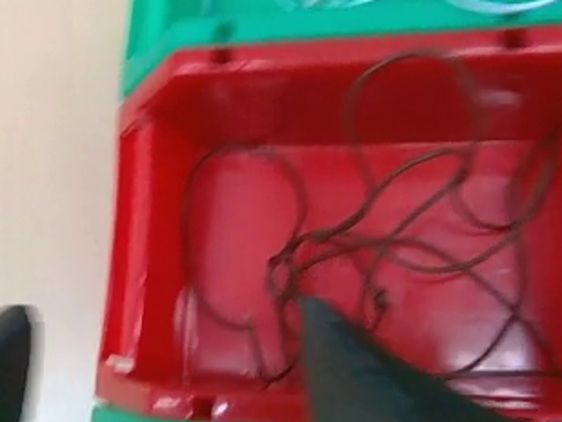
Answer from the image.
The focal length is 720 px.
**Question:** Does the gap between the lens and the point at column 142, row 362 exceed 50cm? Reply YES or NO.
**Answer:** NO

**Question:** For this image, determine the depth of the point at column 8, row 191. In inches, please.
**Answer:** The point at column 8, row 191 sits about 12.8in away.

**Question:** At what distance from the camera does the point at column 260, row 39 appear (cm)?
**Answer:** 23.4cm from the camera.

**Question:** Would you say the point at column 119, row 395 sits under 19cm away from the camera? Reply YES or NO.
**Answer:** NO

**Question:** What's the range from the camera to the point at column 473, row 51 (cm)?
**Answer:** Its depth is about 22.1cm.

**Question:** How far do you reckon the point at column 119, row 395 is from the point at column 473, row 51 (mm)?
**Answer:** I'd say 157mm.

